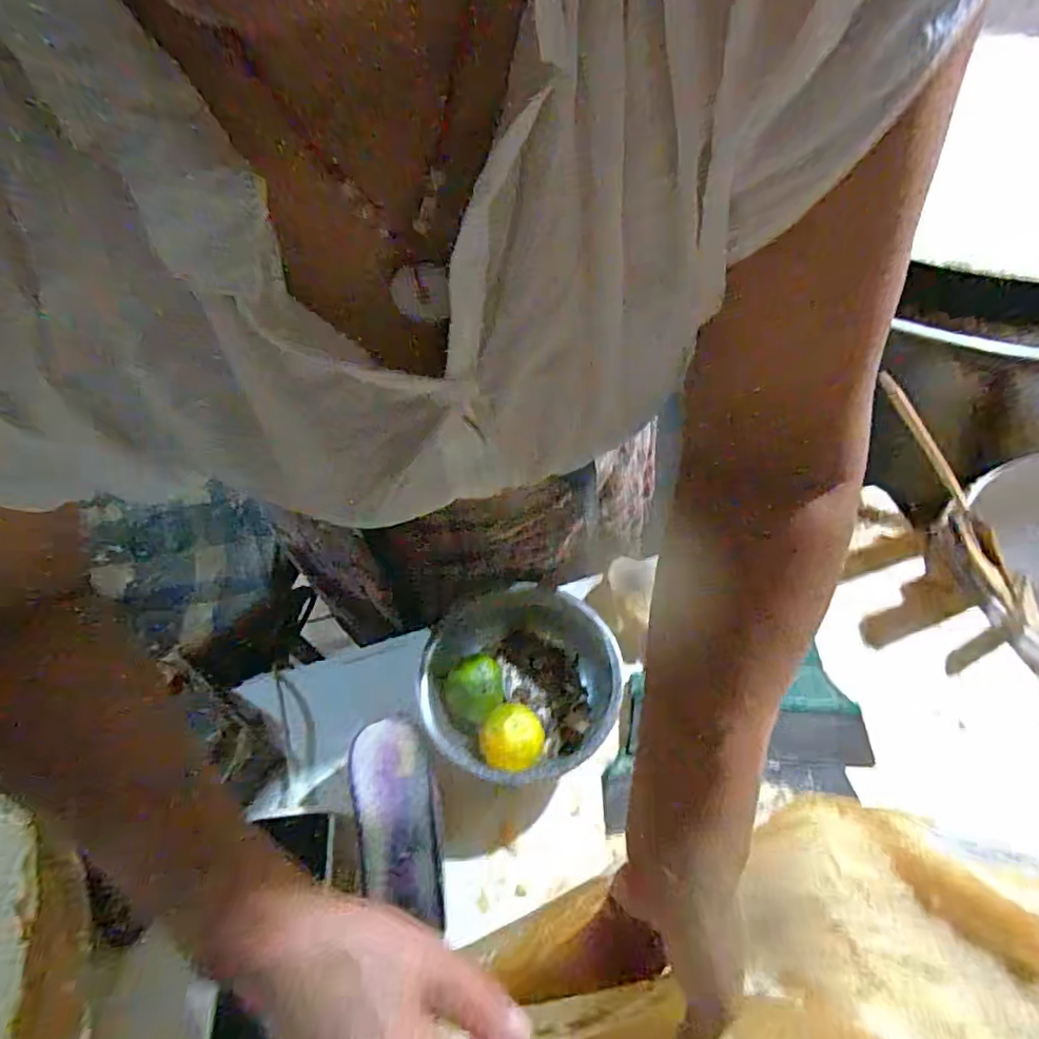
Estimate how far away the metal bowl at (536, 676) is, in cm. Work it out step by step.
Endpoints: (417, 683), (624, 683)
Physical size ≈ 17.9 cm
Size in pixels = 624 - 417 = 207 px
Focal length ≈ 600 px
Distance from the camera = focal length × physical size / size in pixels = 600 × 17.9 / 207 = 51.9 cm
